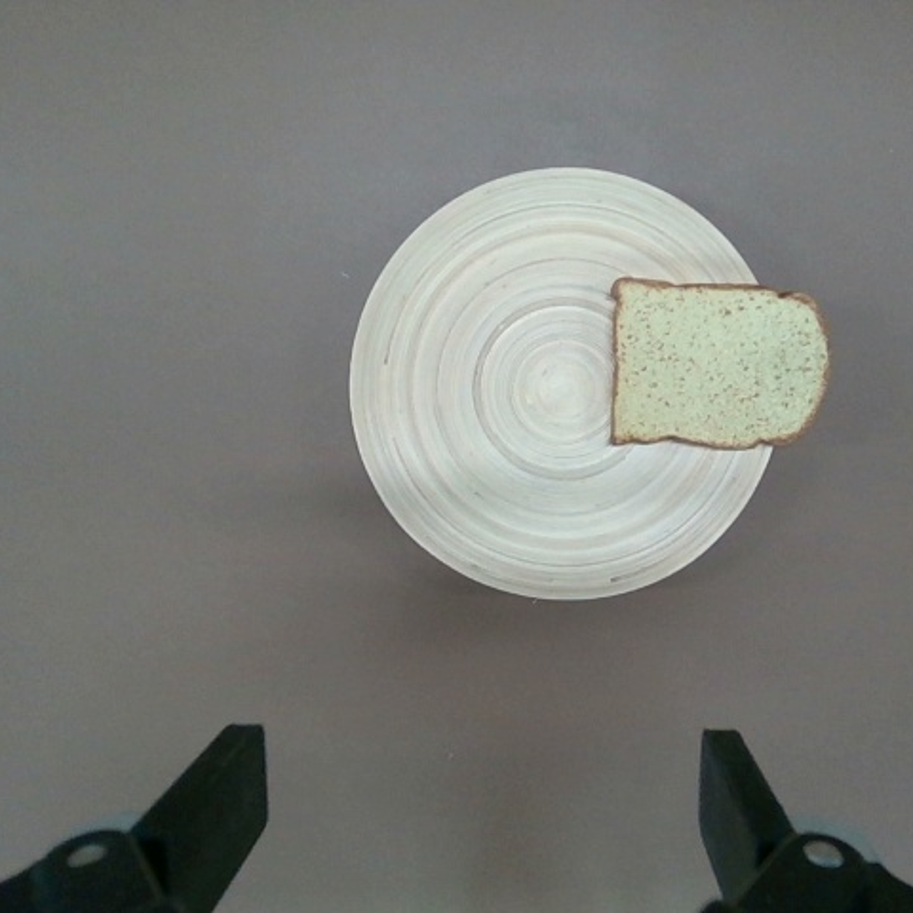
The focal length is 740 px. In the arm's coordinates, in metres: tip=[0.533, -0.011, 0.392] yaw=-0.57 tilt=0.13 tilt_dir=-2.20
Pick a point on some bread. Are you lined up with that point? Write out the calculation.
Bread: at (719, 362)
Where the gripper would land: (522, 434)
Gap right in the picture: about 0.134 m
Gap up in the picture: about 0.053 m
Picture right, in the arm's axes = (cos(yaw), sin(yaw)) = (cos(-0.57), sin(-0.57)) = (0.842, -0.540)
Picture up, in the arm's axes = (-sin(yaw), cos(yaw)) = (0.540, 0.842)
Move = gap right * picture right + gap up * picture up = 0.134 * (0.842, -0.540) + 0.053 * (0.540, 0.842) = (0.141, -0.028) m
Goal = tip + move = (0.533, -0.011) + (0.141, -0.028) = (0.674, -0.039) m
Distance to move = sqrt(0.141^2 + (-0.028)^2) = 0.144 m
Lined up (within 0.02 m)? 0.144 >= 0.02, so no
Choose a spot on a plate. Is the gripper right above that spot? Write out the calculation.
Plate: at (482, 347)
Where the gripper would land: (522, 434)
Gap right in the picture: about -0.027 m
Gap up in the picture: about 0.064 m
Picture right, in the arm's axes = (cos(yaw), sin(yaw)) = (cos(-0.57), sin(-0.57)) = (0.842, -0.540)
Picture up, in the arm's axes = (-sin(yaw), cos(yaw)) = (0.540, 0.842)
Move = gap right * picture right + gap up * picture up = -0.027 * (0.842, -0.540) + 0.064 * (0.540, 0.842) = (0.012, 0.068) m
Goal = tip + move = (0.533, -0.011) + (0.012, 0.068) = (0.545, 0.057) m
Distance to move = sqrt(0.012^2 + 0.068^2) = 0.069 m
Lined up (within 0.02 m)? 0.069 >= 0.02, so no
